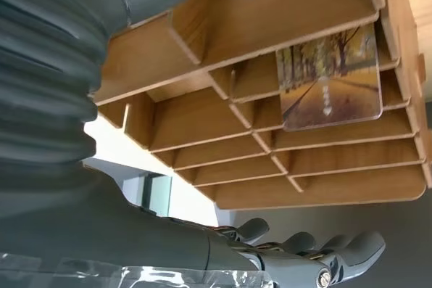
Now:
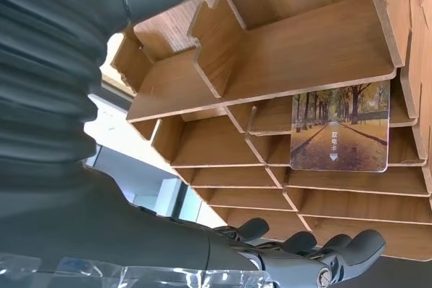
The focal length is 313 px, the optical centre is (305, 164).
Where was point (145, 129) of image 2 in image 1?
[115, 115]
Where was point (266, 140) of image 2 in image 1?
[249, 106]
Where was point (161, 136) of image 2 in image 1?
[133, 121]
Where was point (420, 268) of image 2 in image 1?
[406, 211]
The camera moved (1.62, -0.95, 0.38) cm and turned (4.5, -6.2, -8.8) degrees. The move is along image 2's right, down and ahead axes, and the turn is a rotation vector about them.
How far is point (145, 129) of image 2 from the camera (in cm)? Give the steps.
Same point in image 1: (115, 115)
Lens distortion: small
Without the rotation = (115, 115) rotated by (-4.5, 6.2, 8.8) degrees = (168, 118)
Disparity in x = 168 - 145 = 23 px
Pixels from centre = 168 - 305 = -137 px
Depth = (focal length × move right - pixels from centre × move ahead) / disparity = (313 × 1.62 - (-137) × 0.38) / 23 = (507.06 - (-52.06)) / 23 = 559.12 / 23 = 24.3 cm
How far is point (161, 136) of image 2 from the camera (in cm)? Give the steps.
Same point in image 1: (133, 121)
Lens distortion: small
Without the rotation = (133, 121) rotated by (-4.5, 6.2, 8.8) degrees = (182, 126)
Disparity in x = 182 - 161 = 21 px
Pixels from centre = 182 - 305 = -123 px
Depth = (focal length × move right - pixels from centre × move ahead) / disparity = (313 × 1.62 - (-123) × 0.38) / 21 = (507.06 - (-46.74)) / 21 = 553.8 / 21 = 26.4 cm
